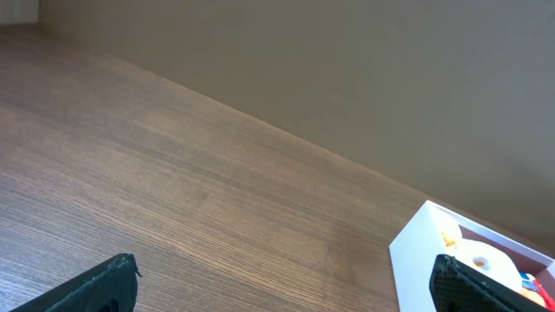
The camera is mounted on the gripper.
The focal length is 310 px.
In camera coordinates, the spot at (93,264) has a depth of 25 centimetres.
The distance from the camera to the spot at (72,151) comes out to 35 centimetres.
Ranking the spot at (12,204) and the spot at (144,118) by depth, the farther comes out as the spot at (144,118).
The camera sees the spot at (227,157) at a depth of 46 centimetres.
